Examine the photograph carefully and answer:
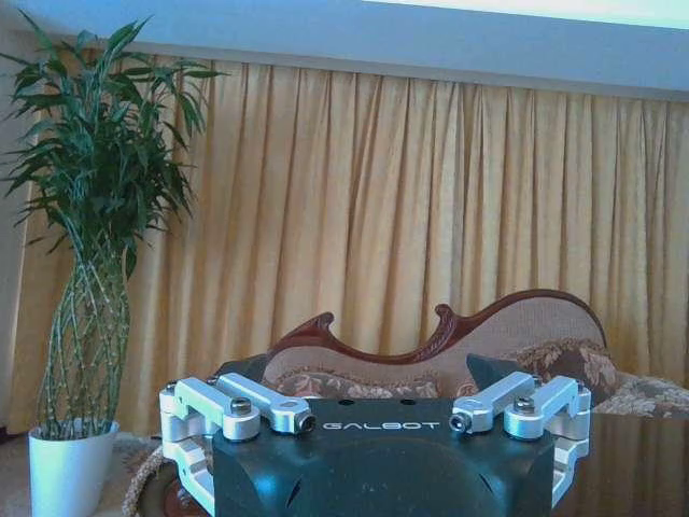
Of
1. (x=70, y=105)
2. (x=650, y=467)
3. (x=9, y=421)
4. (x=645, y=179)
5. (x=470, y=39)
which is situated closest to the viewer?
(x=650, y=467)

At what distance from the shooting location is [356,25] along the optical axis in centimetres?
204.4

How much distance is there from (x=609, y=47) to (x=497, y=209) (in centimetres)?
98.6

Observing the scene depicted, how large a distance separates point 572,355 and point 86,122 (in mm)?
2233

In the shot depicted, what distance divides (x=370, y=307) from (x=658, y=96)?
2.276m

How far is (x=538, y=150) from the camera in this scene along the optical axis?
269.6 cm

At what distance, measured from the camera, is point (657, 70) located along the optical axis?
225.3cm

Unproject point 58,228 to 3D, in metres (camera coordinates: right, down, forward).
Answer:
(-1.690, -0.204, 2.464)

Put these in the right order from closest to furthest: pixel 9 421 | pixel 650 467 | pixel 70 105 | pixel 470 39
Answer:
1. pixel 650 467
2. pixel 70 105
3. pixel 470 39
4. pixel 9 421

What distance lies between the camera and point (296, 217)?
258.3 centimetres

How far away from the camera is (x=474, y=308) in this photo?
2578mm

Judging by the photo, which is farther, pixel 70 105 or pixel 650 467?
pixel 70 105

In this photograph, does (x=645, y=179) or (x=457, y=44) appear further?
(x=645, y=179)

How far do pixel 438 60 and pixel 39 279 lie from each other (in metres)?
2.629

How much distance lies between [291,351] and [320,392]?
0.329 m

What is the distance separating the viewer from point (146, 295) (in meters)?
2.485

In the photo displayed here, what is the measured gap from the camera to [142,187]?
72.06 inches

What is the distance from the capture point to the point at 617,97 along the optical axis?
2732 mm

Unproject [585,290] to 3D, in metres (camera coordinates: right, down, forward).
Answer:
(1.474, 0.164, 2.613)

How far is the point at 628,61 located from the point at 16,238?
3.487 meters

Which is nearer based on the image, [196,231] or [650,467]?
[650,467]

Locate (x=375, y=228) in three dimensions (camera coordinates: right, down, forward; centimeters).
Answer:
(17.2, -21.3, 260.1)

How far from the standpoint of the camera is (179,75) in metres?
2.541
